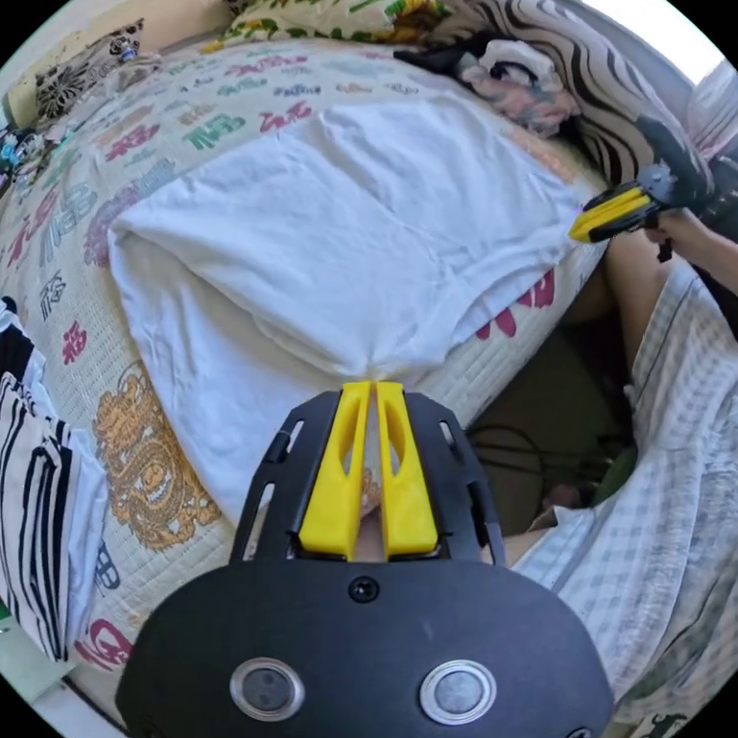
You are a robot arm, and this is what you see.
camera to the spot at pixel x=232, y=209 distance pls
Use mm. 209
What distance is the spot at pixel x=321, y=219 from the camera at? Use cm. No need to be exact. 22
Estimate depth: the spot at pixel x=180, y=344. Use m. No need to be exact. 0.18
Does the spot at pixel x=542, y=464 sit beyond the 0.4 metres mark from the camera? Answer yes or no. Yes
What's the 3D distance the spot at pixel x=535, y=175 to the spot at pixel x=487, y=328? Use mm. 289
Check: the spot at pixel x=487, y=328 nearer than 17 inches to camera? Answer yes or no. Yes
